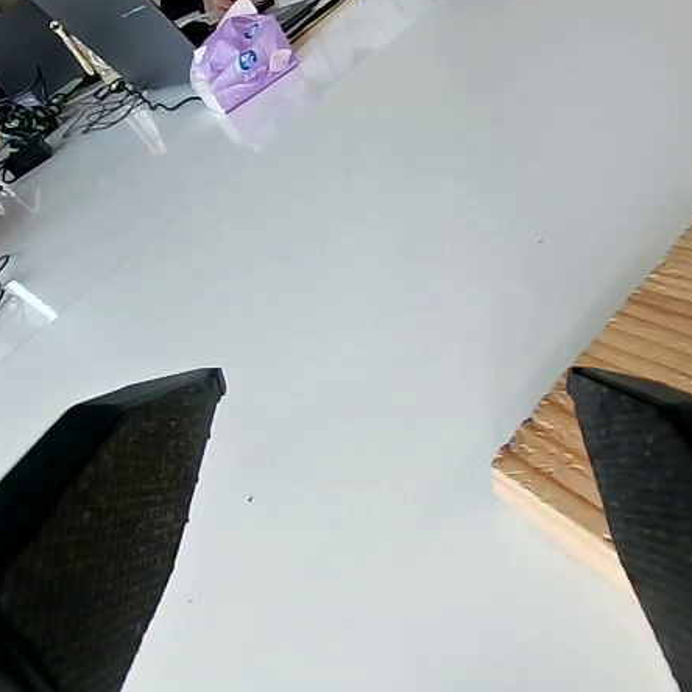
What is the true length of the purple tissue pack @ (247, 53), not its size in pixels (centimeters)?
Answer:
I'd put the purple tissue pack @ (247, 53) at 12.8 cm.
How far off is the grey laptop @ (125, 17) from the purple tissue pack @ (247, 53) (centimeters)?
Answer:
Approximately 27.9 cm.
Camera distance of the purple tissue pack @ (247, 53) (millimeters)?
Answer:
Around 559 mm.
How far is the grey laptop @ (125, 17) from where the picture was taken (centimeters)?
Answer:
About 68.4 cm.
